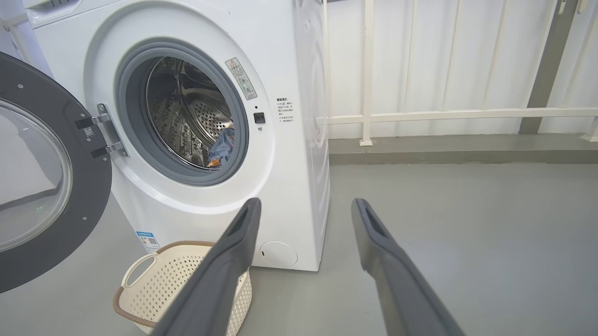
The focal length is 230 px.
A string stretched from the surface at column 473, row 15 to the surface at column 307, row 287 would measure 1240mm.
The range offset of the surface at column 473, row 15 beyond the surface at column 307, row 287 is 322mm.
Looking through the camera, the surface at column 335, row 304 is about 555mm away.
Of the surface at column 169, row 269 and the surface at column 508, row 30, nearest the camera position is the surface at column 169, row 269.
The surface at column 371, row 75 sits 1102mm from the camera.
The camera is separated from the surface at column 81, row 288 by 682mm.
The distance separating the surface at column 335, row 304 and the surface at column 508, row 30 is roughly 1253mm.
